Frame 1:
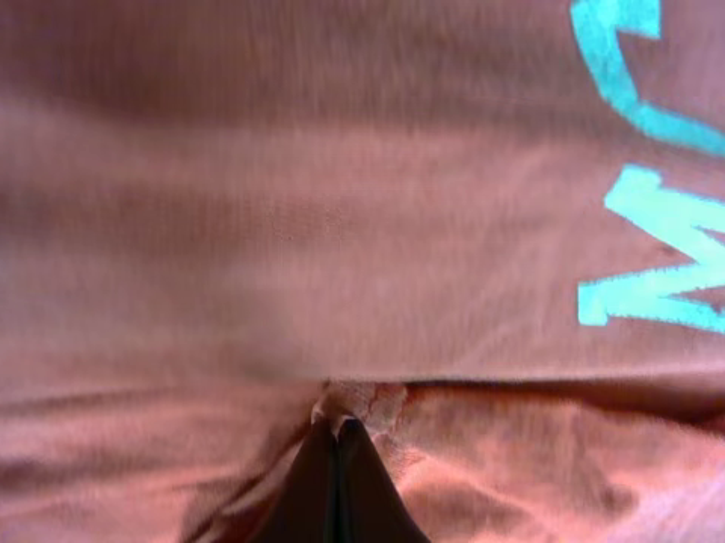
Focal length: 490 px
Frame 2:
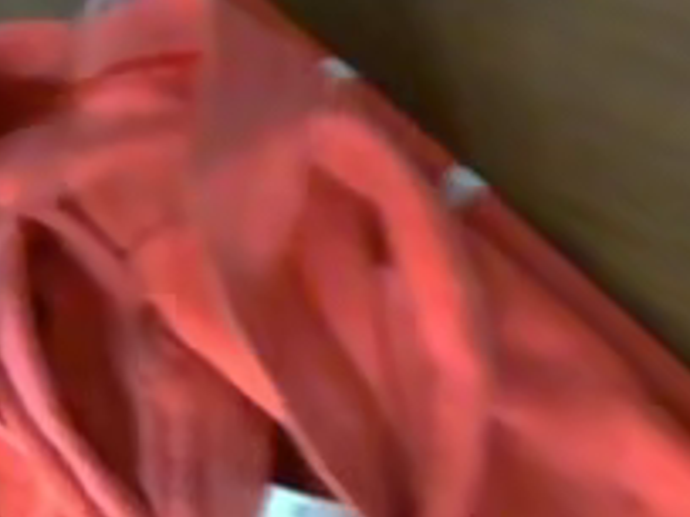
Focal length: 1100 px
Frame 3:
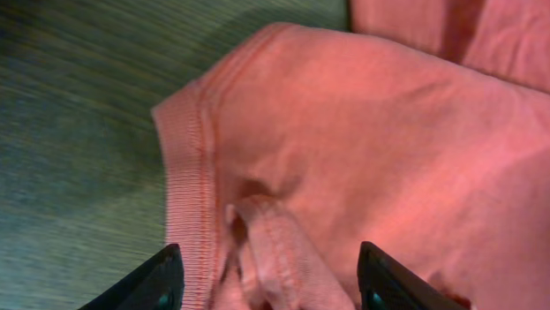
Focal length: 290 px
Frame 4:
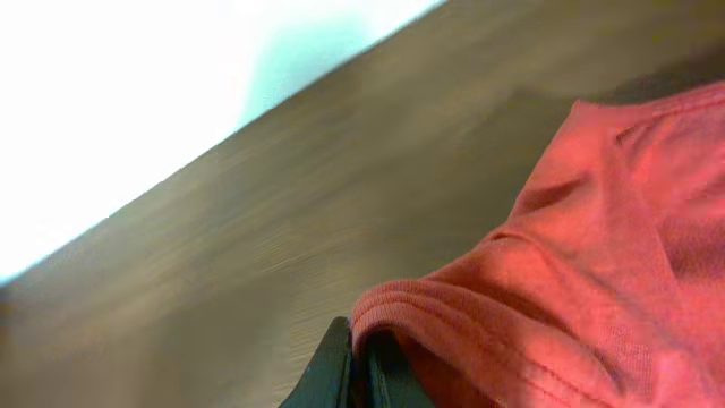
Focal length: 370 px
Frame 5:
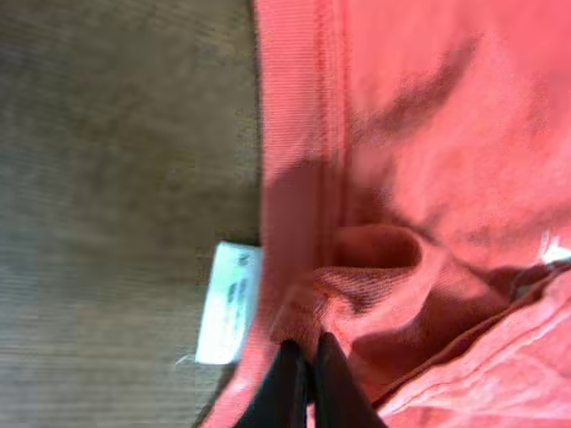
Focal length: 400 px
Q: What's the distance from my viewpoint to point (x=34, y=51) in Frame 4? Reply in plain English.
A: The distance between the camera and point (x=34, y=51) in Frame 4 comes out to 236 mm.
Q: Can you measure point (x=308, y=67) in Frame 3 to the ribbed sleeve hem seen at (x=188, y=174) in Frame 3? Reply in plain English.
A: The direct distance between point (x=308, y=67) in Frame 3 and the ribbed sleeve hem seen at (x=188, y=174) in Frame 3 works out to 77 mm.
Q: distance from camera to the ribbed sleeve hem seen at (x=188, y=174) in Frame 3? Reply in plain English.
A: Looking through the camera, the ribbed sleeve hem seen at (x=188, y=174) in Frame 3 is about 129 mm away.
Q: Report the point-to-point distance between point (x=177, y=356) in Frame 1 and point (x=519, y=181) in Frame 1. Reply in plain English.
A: Point (x=177, y=356) in Frame 1 and point (x=519, y=181) in Frame 1 sit about 67 mm from each other.
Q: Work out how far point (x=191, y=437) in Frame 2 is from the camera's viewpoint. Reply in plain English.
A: The depth of point (x=191, y=437) in Frame 2 is 251 mm.
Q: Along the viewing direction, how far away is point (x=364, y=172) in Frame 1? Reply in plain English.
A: In camera coordinates, point (x=364, y=172) in Frame 1 has a depth of 78 mm.
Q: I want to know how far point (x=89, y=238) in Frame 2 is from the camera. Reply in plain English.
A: The camera is separated from point (x=89, y=238) in Frame 2 by 267 mm.
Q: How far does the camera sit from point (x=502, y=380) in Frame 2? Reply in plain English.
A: The camera sees point (x=502, y=380) in Frame 2 at a depth of 242 mm.
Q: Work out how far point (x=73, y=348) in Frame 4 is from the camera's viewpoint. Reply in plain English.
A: The depth of point (x=73, y=348) in Frame 4 is 419 mm.
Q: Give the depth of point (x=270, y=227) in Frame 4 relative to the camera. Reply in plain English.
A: Point (x=270, y=227) in Frame 4 lies at roughly 314 mm from the camera.
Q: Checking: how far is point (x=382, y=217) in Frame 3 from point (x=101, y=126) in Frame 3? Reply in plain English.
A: The segment joining point (x=382, y=217) in Frame 3 and point (x=101, y=126) in Frame 3 has a length of 146 mm.
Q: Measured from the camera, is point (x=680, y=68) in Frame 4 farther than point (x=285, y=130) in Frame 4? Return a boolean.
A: false
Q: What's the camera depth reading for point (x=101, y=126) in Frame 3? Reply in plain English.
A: The distance between the lens and point (x=101, y=126) in Frame 3 is 122 mm.
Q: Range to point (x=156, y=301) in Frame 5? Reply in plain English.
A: Point (x=156, y=301) in Frame 5 is at a depth of 104 mm.
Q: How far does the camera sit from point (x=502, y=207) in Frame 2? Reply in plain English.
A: Seen from the camera, point (x=502, y=207) in Frame 2 lies at a depth of 262 mm.
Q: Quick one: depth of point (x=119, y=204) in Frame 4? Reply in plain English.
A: Point (x=119, y=204) in Frame 4 is at a depth of 430 mm.
